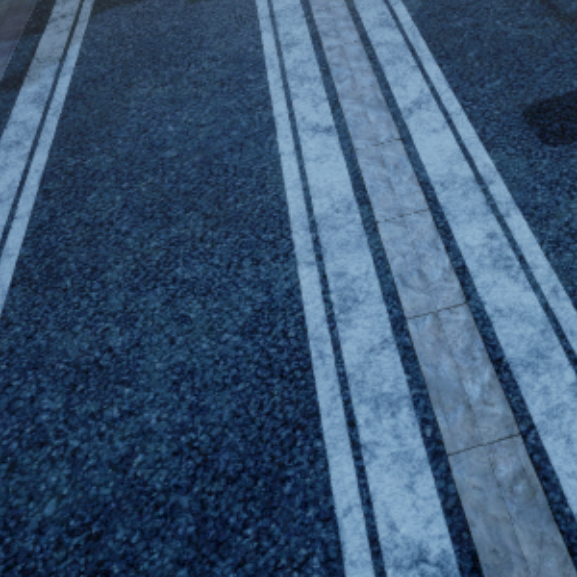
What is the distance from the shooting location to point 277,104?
311 inches

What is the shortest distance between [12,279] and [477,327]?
465cm

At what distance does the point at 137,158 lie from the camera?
7791mm

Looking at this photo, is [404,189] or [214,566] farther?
[404,189]

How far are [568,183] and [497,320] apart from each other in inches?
72.7

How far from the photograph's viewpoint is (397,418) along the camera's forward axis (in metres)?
4.72

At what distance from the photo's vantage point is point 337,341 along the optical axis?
17.4 ft

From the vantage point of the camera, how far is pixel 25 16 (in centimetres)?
1147

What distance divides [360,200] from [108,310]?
103 inches

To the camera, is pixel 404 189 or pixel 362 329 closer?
pixel 362 329

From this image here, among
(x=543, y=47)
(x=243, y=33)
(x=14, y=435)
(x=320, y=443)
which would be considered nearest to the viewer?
(x=320, y=443)

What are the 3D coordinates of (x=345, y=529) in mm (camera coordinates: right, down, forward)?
(415, 1594, 4321)

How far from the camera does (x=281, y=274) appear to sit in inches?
235

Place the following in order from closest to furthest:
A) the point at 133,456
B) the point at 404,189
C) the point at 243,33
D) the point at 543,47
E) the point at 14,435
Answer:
the point at 133,456 < the point at 14,435 < the point at 404,189 < the point at 543,47 < the point at 243,33

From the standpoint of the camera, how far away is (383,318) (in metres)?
5.36

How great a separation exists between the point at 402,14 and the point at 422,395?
21.0 feet

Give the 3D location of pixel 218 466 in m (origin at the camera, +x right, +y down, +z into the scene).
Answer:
(-0.46, 1.28, 4.89)

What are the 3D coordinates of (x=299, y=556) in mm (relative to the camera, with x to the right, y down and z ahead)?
(112, 1731, 4308)

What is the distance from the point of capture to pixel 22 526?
5.05 m

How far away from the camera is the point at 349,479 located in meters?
4.53

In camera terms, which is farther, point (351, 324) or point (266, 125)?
point (266, 125)

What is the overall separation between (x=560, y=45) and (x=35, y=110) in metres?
7.20

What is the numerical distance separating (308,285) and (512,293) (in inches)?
73.2
